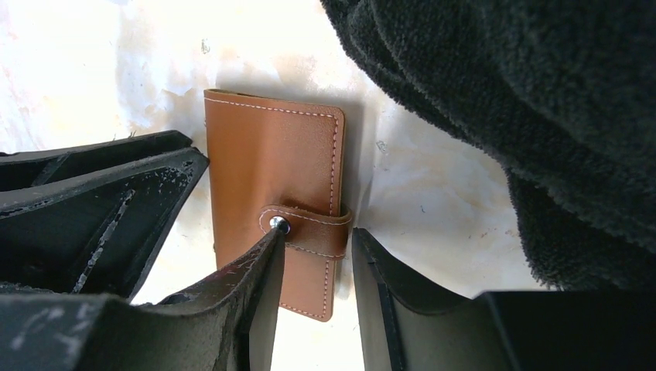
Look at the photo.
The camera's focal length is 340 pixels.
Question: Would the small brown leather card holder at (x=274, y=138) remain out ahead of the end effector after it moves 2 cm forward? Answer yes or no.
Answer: yes

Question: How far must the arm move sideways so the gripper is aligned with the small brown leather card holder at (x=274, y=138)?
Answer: 2.0 cm to the left

